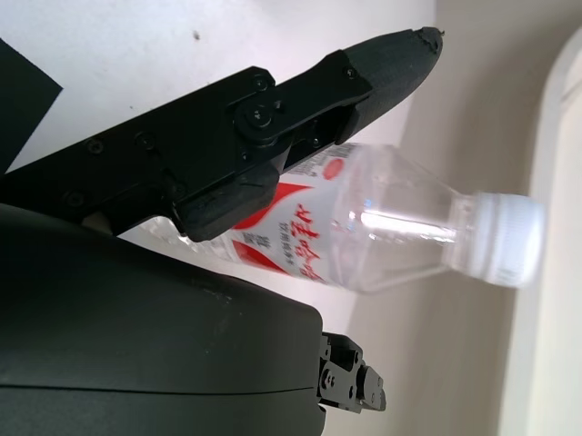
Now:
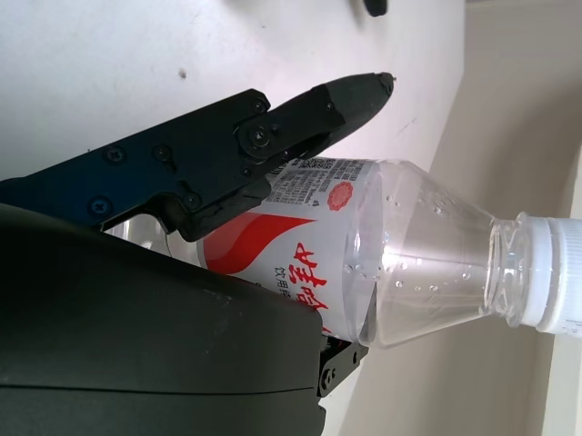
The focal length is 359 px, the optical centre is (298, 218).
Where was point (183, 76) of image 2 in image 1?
[197, 38]
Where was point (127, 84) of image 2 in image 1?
[154, 48]
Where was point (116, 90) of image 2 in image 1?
[147, 53]
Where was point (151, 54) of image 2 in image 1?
[170, 19]
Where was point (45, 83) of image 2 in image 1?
[95, 49]
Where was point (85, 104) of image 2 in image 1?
[124, 66]
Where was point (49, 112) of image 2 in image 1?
[100, 74]
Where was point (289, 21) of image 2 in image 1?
out of view
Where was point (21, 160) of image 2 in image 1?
[84, 117]
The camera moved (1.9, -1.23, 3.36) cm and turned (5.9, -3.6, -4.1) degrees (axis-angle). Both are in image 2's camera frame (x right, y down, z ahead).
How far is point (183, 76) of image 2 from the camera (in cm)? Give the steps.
Same point in image 1: (197, 38)
Lens distortion: small
Corrected for the turn = (197, 38) rotated by (-5.9, 3.6, 4.1) degrees = (236, 79)
Shift in x = 236 - 183 = 53 px
Pixels from centre = 236 - 298 = -62 px
Depth = (focal length × move right - pixels from centre × move ahead) / shift = (359 × 1.9 - (-62) × 3.36) / 53 = (682.1 - (-208.32)) / 53 = 890.42 / 53 = 16.8 cm
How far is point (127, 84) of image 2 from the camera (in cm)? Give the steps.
Same point in image 1: (154, 48)
Lens distortion: small
Corrected for the turn = (154, 48) rotated by (-5.9, 3.6, 4.1) degrees = (195, 86)
Shift in x = 195 - 127 = 68 px
Pixels from centre = 195 - 298 = -103 px
Depth = (focal length × move right - pixels from centre × move ahead) / shift = (359 × 1.9 - (-103) × 3.36) / 68 = (682.1 - (-346.08)) / 68 = 1028.18 / 68 = 15.1 cm
